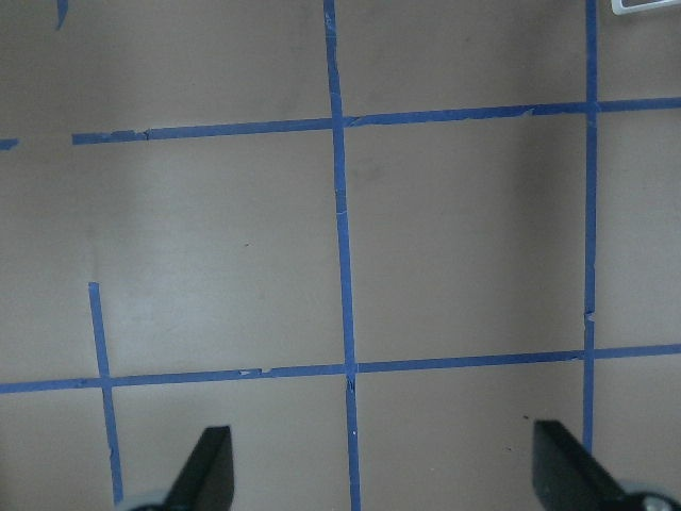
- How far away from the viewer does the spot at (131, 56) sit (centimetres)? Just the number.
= 45.5
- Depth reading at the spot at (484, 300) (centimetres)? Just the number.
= 48.7
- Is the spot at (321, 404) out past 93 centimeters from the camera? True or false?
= False
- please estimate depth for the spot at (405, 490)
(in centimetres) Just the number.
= 51.5
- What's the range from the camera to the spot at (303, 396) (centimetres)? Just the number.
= 50.0
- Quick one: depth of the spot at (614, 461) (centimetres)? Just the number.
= 51.0
